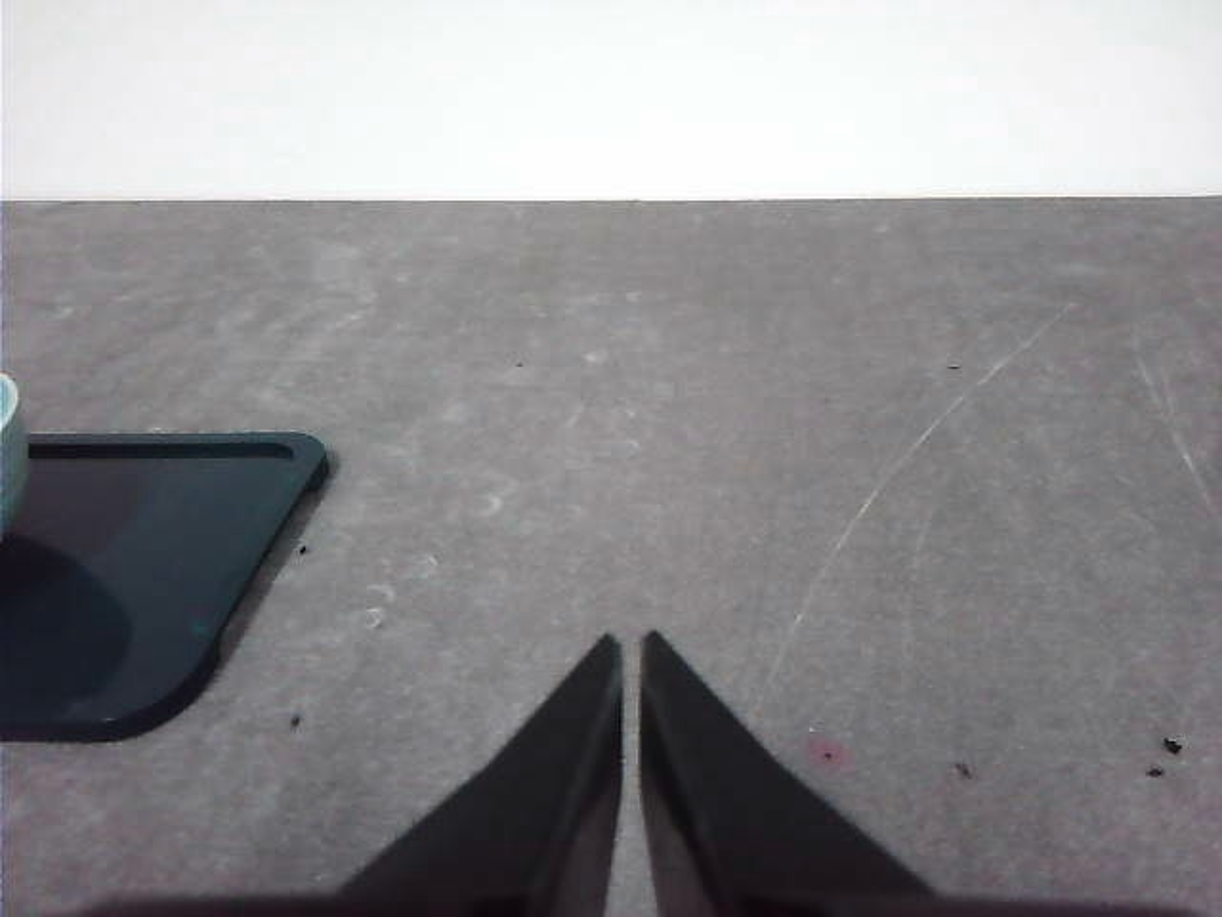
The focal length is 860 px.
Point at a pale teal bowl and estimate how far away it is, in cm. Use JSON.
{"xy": [14, 453], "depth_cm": 30.3}
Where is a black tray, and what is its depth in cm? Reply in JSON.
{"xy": [134, 549], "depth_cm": 32.8}
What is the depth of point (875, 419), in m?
0.404
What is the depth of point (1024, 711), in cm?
26.0
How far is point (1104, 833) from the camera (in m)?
0.226
